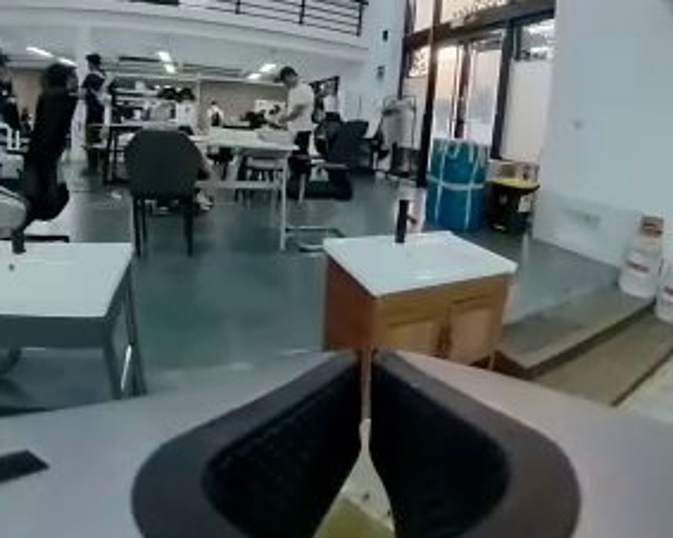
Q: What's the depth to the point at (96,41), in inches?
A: roughly 188.4 in
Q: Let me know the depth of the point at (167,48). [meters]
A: roughly 5.249 m
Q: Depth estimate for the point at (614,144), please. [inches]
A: roughly 97.8 in
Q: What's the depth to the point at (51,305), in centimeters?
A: roughly 74.8 cm
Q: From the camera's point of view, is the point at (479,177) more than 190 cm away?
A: yep
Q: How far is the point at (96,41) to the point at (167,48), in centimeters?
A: roughly 127.4 cm
